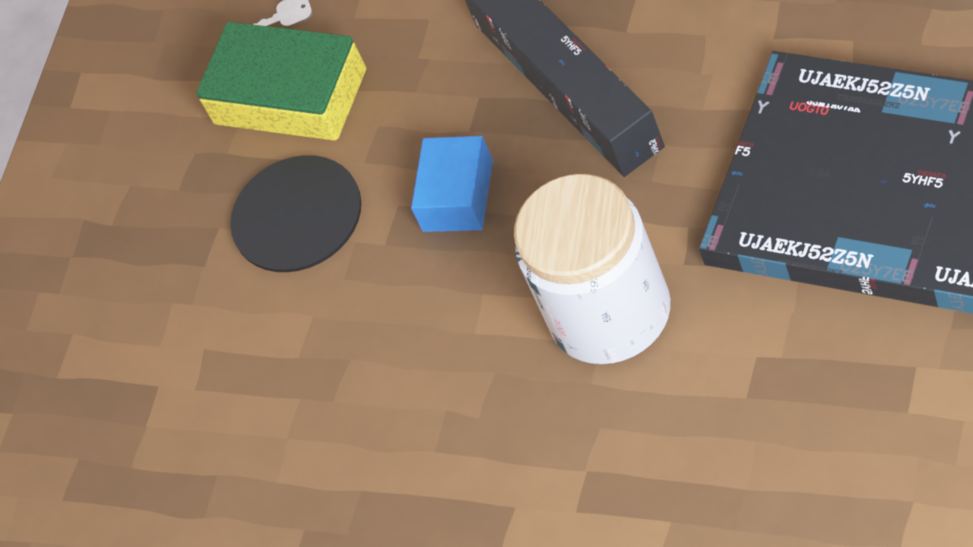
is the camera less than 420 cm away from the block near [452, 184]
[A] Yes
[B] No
[A]

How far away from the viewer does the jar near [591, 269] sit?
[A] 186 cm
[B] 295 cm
[A]

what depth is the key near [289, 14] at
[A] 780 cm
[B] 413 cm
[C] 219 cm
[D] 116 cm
[C]

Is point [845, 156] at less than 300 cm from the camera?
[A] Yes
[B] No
[A]

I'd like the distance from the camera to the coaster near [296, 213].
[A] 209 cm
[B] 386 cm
[A]

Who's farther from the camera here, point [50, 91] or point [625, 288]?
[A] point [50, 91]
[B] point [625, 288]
[A]

